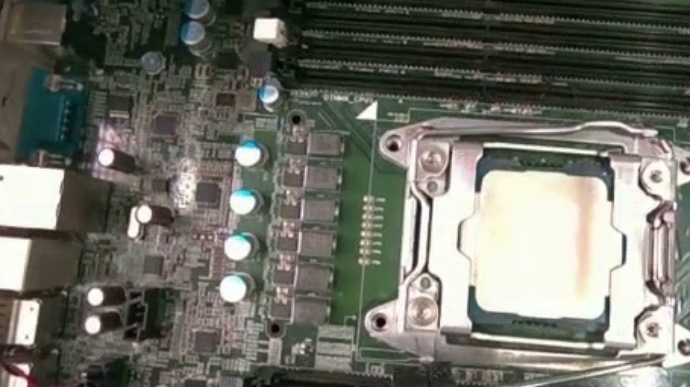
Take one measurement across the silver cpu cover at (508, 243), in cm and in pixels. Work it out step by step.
True size ≈ 8.3 cm
Opposite edges: (404, 241), (675, 247)
Size in the image = √((675 − 404)² + (247 − 241)²) = 271 px
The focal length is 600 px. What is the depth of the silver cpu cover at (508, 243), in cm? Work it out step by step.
Depth = focal length × true size / size in the image = 600 × 8.3 / 271 = 18.4 cm
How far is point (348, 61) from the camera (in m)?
0.20
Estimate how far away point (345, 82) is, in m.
0.19
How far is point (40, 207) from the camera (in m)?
0.16
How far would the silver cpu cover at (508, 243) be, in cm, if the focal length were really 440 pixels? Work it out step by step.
Depth = focal length × true size / size in the image = 440 × 8.3 / 271 = 13.5 cm
